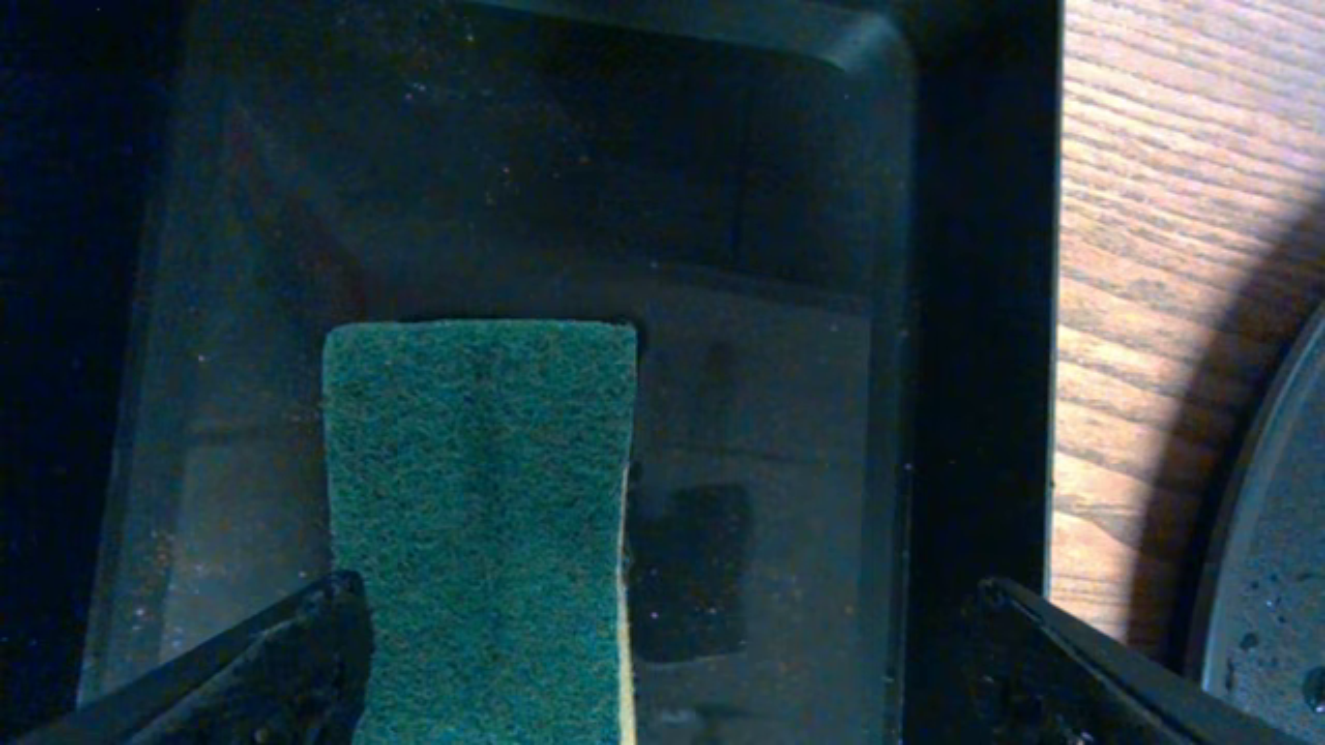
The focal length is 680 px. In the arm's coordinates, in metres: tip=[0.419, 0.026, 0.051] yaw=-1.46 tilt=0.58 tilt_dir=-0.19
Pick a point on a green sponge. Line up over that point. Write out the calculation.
Green sponge: pixel (481, 516)
Where the gripper would land: (630, 567)
Gap right in the picture ≈ -0.027 m
Gap up in the picture ≈ 0.009 m
Picture right, in the arm's axes = (cos(yaw), sin(yaw)) = (cos(-1.46), sin(-1.46)) = (0.111, -0.994)
Picture up, in the arm's axes = (-sin(yaw), cos(yaw)) = (0.994, 0.111)
Move = gap right · picture right + gap up · picture up = -0.027 · (0.111, -0.994) + 0.009 · (0.994, 0.111) = (0.006, 0.028) m
Goal = tip + move = (0.419, 0.026) + (0.006, 0.028) = (0.425, 0.054) m
Length of the move = √(0.006² + 0.028²) = 0.029 m
Lined up to begin with (within 0.02 m)? 0.029 ≥ 0.02, so no
